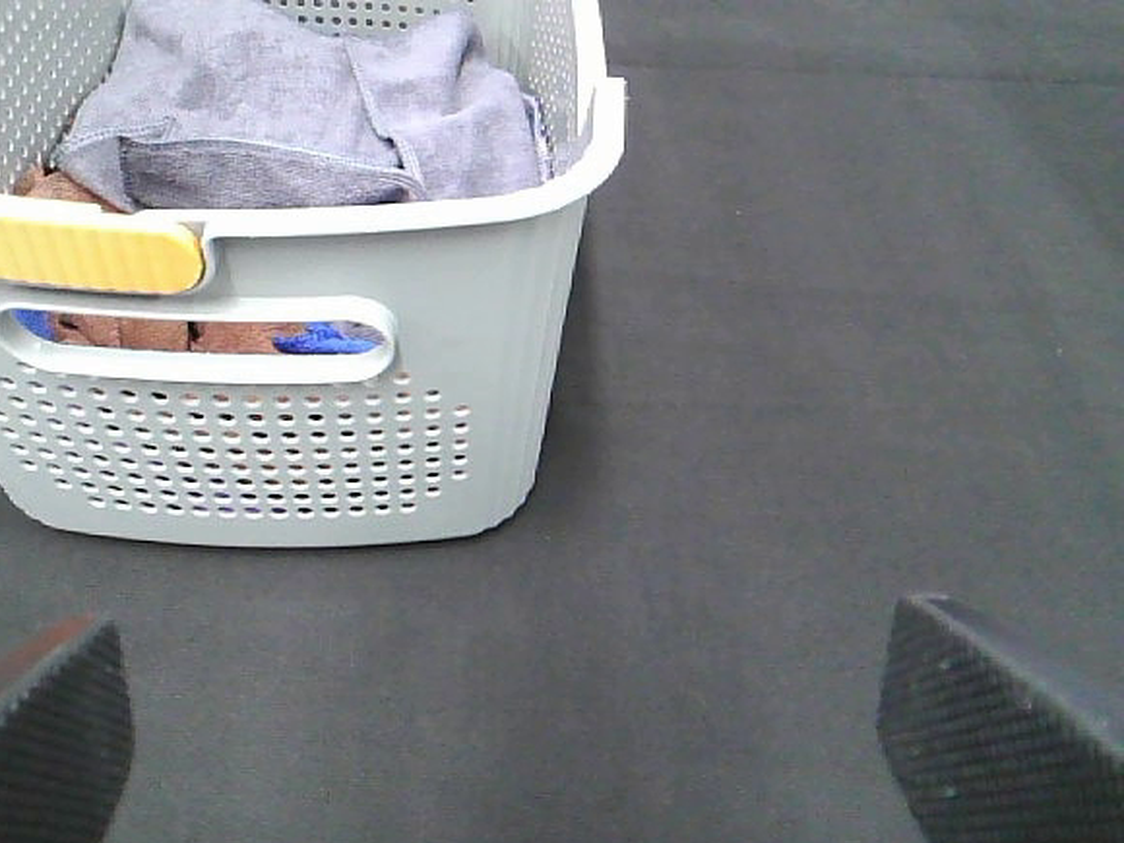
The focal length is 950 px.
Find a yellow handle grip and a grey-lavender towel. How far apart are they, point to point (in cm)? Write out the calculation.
Yellow handle grip: at (37, 243), depth ≈ 25.9 cm
Grey-lavender towel: at (291, 105), depth ≈ 51.4 cm
Offset in the image plane ≈ 12.2 cm
Depth offset = 51.4 - 25.9 = 25.5 cm
Distance = √(offset in the image plane² + depth offset²) = √(12.2² + 25.5²) = 28.3 cm
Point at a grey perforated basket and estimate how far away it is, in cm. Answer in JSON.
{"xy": [270, 419], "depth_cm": 33.2}
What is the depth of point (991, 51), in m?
0.700
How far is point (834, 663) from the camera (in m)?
0.392
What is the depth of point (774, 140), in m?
0.621
